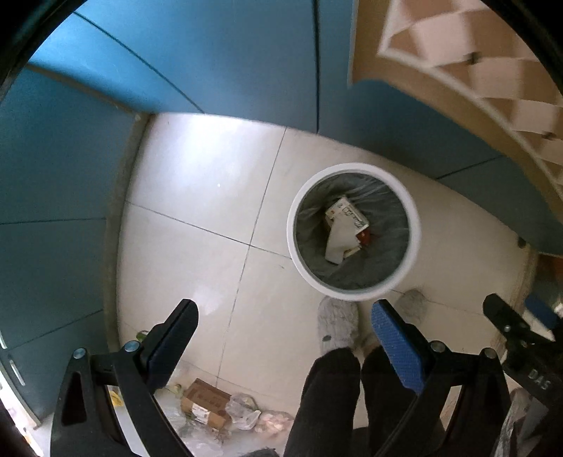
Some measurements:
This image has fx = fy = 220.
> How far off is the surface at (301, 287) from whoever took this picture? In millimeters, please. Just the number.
584
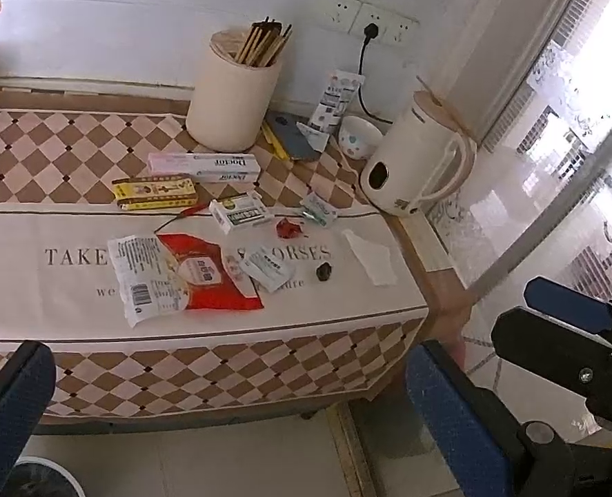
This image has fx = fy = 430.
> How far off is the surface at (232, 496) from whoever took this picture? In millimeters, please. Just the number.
1114
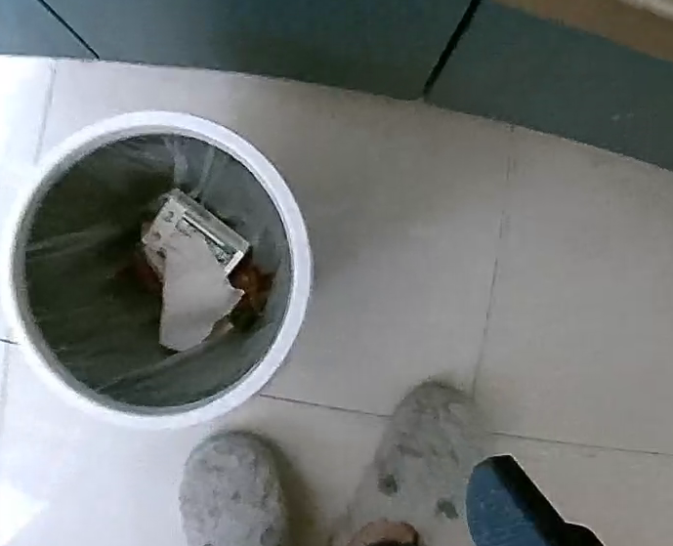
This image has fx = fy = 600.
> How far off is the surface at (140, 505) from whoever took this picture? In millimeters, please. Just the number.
411
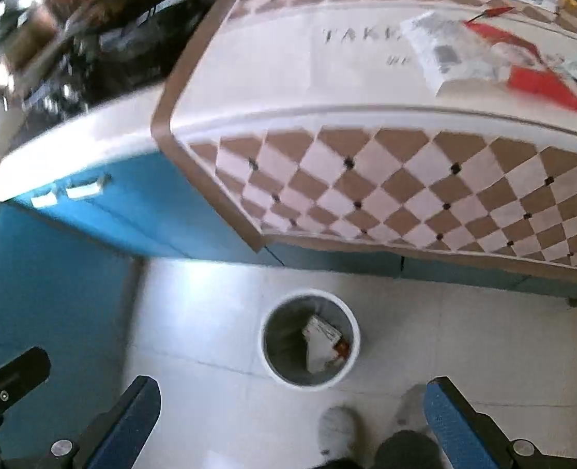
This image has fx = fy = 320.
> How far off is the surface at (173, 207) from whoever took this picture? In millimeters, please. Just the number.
623
